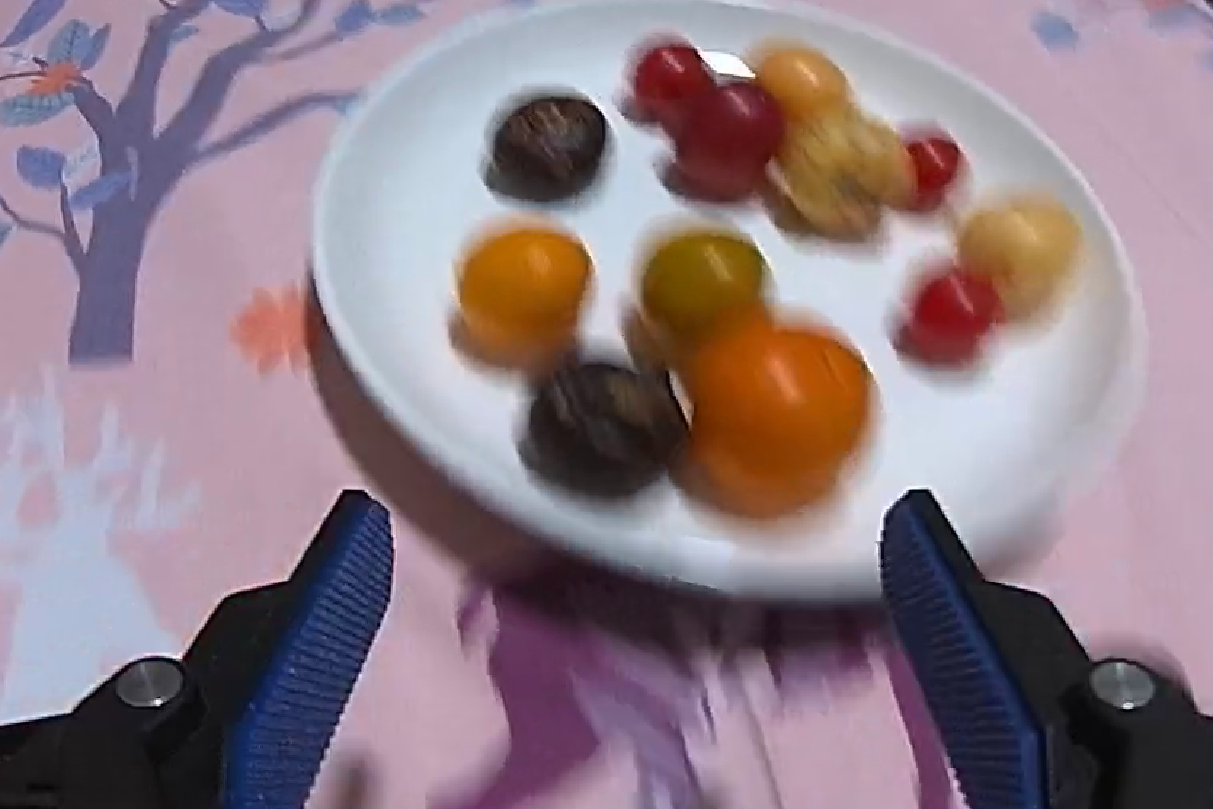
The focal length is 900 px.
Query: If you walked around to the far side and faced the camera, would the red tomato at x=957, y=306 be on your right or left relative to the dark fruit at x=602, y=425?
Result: Left.
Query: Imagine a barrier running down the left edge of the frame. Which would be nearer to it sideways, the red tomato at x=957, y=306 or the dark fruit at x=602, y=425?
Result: The dark fruit.
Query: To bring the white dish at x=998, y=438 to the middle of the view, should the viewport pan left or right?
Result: Right.
